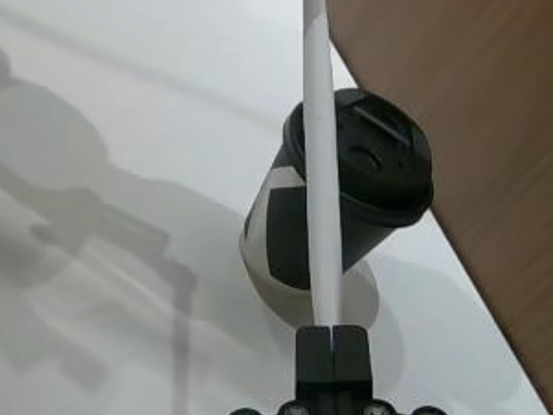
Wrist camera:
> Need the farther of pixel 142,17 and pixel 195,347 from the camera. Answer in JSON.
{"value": "pixel 142,17"}
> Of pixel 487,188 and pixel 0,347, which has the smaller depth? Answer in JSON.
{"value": "pixel 0,347"}
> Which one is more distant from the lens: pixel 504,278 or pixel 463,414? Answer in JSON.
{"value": "pixel 504,278"}
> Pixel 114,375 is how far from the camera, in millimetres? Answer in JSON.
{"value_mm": 348}
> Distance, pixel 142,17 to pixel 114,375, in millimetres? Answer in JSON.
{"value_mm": 299}
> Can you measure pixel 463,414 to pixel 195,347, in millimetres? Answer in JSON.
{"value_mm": 171}
